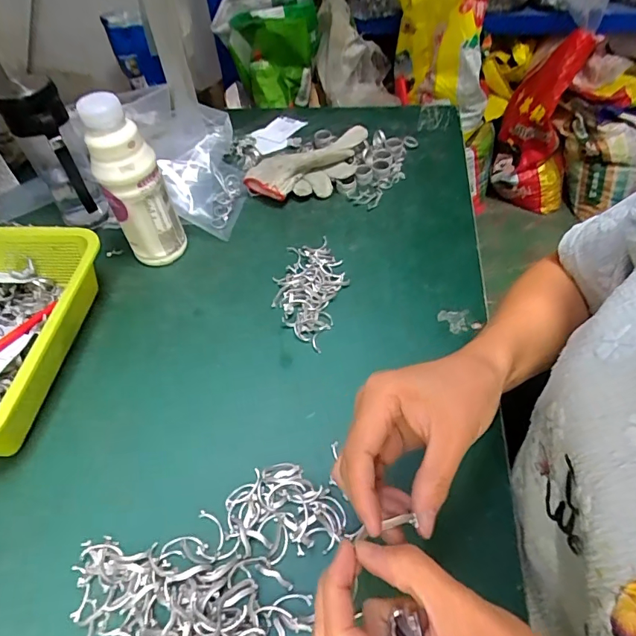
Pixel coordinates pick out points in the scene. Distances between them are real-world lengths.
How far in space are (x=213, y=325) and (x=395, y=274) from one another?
0.221m

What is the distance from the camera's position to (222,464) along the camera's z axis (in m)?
0.401

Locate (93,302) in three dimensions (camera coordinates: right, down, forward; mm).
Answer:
(-267, -18, 539)

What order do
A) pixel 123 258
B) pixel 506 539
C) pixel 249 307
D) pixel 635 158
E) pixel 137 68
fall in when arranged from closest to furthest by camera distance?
1. pixel 506 539
2. pixel 249 307
3. pixel 123 258
4. pixel 635 158
5. pixel 137 68

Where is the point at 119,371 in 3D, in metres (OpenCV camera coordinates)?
(-0.213, 0.057, 0.487)

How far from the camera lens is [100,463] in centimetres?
41.5

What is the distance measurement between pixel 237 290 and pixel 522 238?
1.412 metres

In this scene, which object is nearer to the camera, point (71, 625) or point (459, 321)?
point (71, 625)

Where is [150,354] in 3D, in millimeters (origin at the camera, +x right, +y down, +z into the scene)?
(-185, 41, 500)

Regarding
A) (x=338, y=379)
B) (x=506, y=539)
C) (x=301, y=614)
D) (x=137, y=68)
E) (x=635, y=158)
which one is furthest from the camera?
(x=137, y=68)

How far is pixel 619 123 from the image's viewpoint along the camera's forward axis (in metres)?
1.492

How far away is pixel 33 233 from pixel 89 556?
0.352 metres

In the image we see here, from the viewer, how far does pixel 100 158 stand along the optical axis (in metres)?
0.459

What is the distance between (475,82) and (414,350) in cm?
123.5

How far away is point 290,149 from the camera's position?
74.0 centimetres

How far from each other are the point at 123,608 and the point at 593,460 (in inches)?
12.99

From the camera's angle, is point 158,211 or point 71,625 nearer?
point 71,625

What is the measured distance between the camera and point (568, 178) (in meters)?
1.621

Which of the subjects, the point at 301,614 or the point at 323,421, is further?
the point at 323,421

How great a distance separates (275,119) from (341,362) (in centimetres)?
51.7

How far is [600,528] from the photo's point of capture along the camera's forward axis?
0.217 m

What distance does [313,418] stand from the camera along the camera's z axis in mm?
423

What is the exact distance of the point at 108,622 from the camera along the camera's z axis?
0.329m
